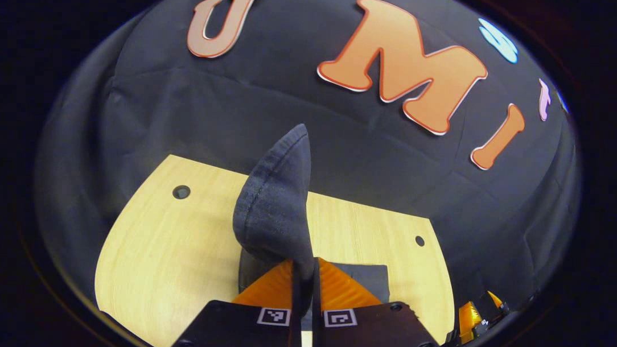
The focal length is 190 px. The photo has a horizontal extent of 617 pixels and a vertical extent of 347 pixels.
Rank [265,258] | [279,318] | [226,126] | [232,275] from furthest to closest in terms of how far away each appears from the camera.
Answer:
1. [226,126]
2. [232,275]
3. [265,258]
4. [279,318]

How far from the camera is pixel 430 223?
2.260 ft

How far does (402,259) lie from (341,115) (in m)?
0.54

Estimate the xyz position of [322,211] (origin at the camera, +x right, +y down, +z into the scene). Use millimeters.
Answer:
(44, 133, 552)

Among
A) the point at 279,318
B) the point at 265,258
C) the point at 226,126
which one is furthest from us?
the point at 226,126

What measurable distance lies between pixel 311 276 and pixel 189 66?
1.907ft

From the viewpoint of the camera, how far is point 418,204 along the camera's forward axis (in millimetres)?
641

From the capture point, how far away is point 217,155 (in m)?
0.53

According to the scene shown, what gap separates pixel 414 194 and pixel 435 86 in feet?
1.46

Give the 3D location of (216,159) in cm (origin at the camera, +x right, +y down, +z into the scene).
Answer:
(-30.2, -5.6, 54.5)

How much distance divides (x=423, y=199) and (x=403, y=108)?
1.444ft

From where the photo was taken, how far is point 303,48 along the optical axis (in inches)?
12.46

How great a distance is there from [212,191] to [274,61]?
0.43 meters

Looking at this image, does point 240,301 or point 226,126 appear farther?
point 226,126

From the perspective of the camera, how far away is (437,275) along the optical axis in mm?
460

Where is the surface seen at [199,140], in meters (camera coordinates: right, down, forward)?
(-0.344, -0.123, 0.496)

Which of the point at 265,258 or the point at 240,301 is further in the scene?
the point at 265,258

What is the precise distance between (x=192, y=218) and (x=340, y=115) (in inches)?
18.76

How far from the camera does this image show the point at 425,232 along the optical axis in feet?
2.06

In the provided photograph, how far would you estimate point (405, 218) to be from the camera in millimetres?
655

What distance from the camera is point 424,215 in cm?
69.9

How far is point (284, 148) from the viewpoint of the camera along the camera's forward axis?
11.8 centimetres

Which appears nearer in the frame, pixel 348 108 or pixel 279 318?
pixel 279 318
